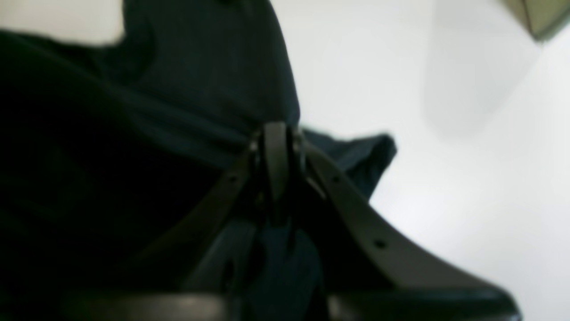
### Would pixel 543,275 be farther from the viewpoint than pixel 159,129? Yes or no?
Yes

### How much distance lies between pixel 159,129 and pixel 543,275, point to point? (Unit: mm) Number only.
355

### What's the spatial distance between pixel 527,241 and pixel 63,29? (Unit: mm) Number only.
458

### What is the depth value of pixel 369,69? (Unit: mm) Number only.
259

